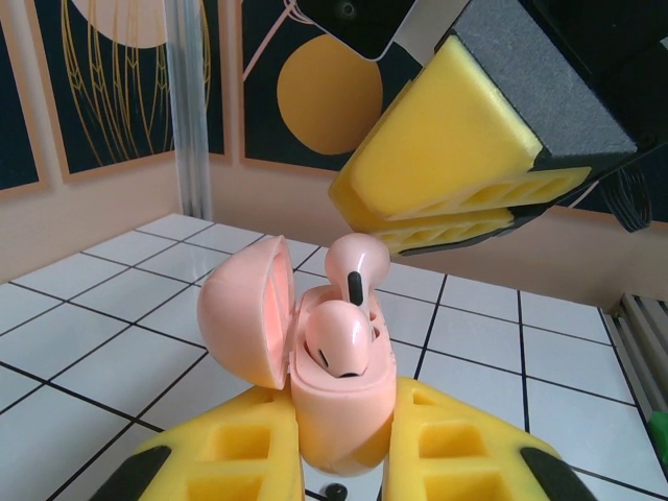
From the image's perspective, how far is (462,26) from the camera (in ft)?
0.293

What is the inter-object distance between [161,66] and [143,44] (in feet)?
0.148

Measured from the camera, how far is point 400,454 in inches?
2.51

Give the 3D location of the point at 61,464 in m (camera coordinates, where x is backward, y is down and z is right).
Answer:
(-0.290, 0.151, -0.192)

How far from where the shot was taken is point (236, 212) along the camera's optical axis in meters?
0.783

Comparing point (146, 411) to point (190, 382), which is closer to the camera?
point (146, 411)

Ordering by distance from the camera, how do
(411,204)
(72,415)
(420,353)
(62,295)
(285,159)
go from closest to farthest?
(411,204) < (72,415) < (420,353) < (62,295) < (285,159)

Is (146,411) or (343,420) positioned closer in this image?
(343,420)

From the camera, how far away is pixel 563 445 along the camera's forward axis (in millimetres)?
335

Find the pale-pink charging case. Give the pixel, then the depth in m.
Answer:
[339, 391], 0.071 m

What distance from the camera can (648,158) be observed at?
52.1 cm

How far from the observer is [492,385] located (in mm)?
395

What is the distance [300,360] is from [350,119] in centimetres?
61.4

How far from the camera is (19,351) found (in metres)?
0.393

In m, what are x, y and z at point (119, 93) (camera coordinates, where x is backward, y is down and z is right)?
(-0.605, -0.236, -0.314)

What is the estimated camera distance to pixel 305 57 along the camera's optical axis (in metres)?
0.640

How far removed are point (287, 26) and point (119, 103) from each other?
0.915ft

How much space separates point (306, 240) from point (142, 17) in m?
0.431
